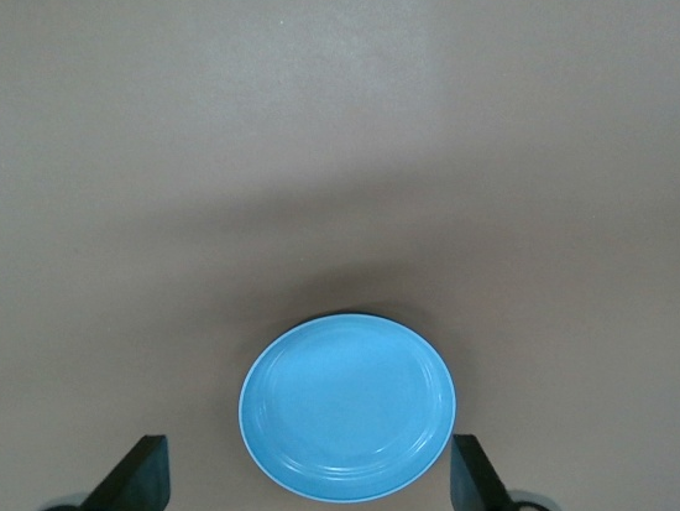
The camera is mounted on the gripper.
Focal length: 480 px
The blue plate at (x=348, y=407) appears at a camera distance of 17.9 inches.
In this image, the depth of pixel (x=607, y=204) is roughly 16.4 inches.
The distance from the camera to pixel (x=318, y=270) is 16.6 inches.
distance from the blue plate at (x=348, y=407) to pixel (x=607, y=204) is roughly 11.7 inches
